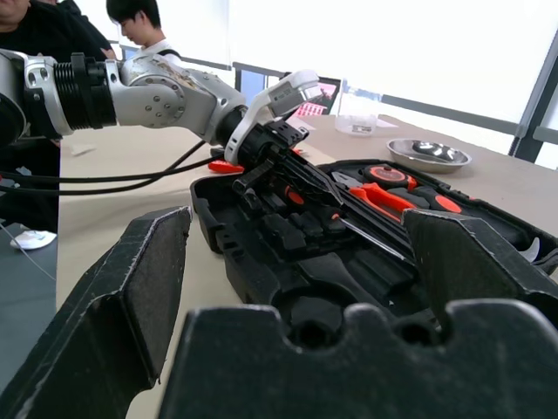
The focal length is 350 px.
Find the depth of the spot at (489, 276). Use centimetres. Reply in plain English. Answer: The distance between the lens and the spot at (489, 276) is 6.5 cm.
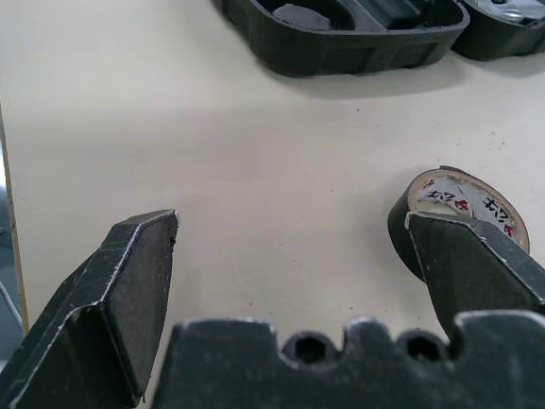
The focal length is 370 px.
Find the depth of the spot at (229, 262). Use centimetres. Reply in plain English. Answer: The distance between the lens and the spot at (229, 262) is 12.5 cm.
